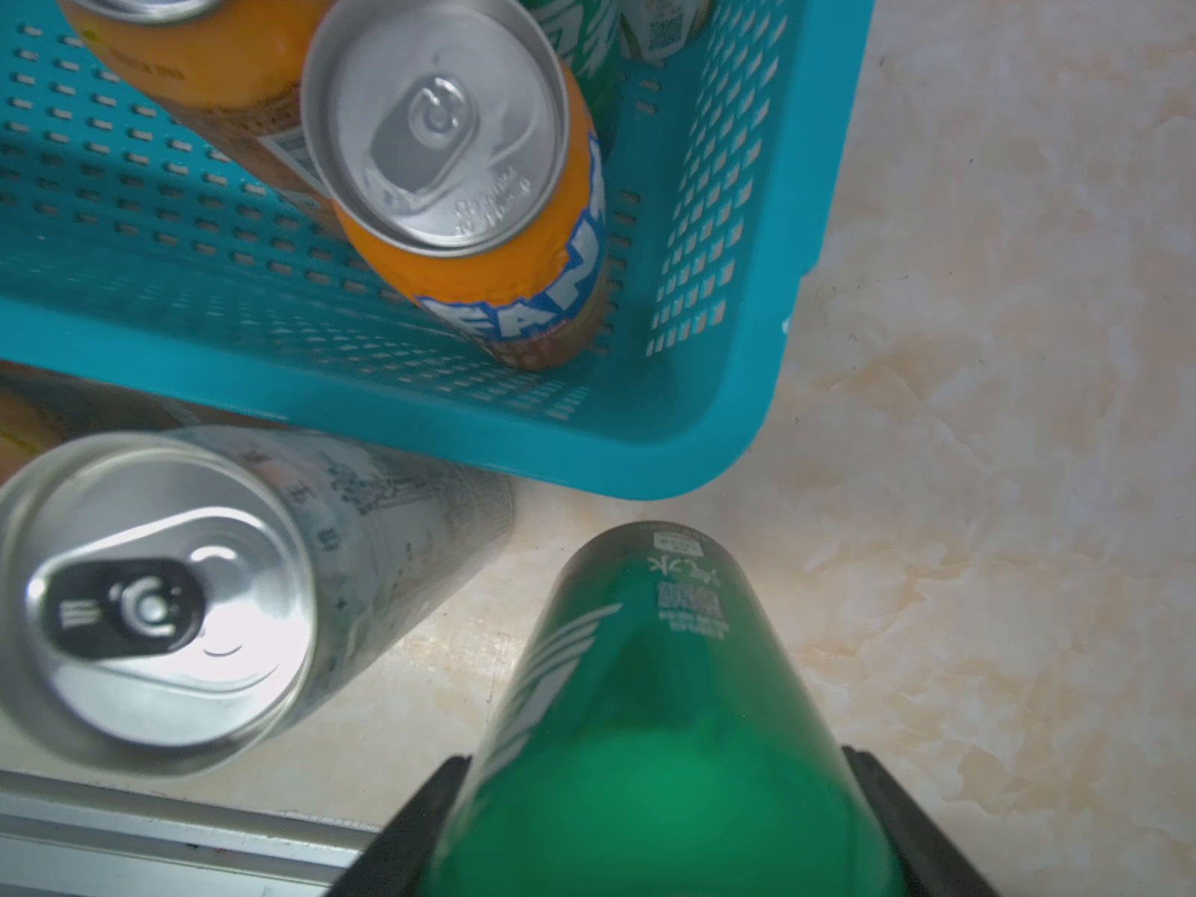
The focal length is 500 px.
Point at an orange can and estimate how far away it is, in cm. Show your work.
Position in the image: (453, 144)
Edge pixels: (328, 187), (603, 180)
Apparent span = √((603 − 328)² + (187 − 180)²) = 275 px
Physical span ≈ 5.9 cm
Depth = focal length × physical span / apparent span = 500 × 5.9 / 275 = 10.7 cm
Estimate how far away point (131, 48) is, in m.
0.103
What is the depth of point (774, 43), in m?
0.136
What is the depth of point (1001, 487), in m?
0.241
